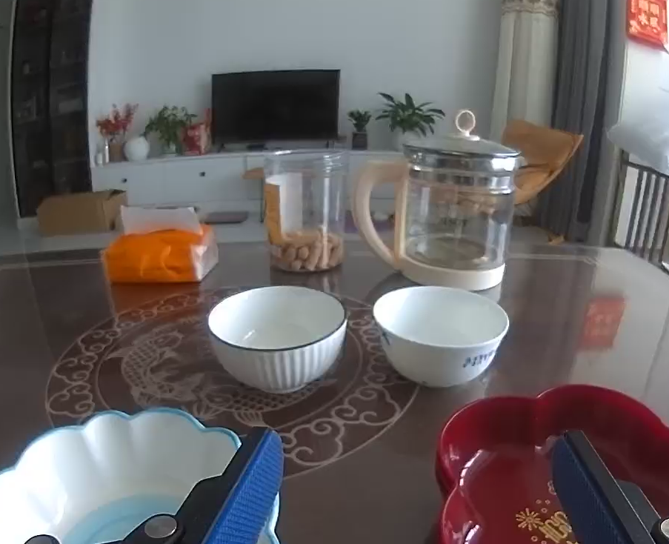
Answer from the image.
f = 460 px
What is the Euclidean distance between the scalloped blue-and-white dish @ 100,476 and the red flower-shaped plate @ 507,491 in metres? 0.247
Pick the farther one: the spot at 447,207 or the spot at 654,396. spot at 447,207
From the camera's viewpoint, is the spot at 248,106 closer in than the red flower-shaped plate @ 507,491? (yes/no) No.
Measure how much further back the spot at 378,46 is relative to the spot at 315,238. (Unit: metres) 2.159
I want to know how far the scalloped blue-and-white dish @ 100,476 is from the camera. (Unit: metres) 0.238
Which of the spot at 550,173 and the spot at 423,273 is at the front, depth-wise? spot at 423,273
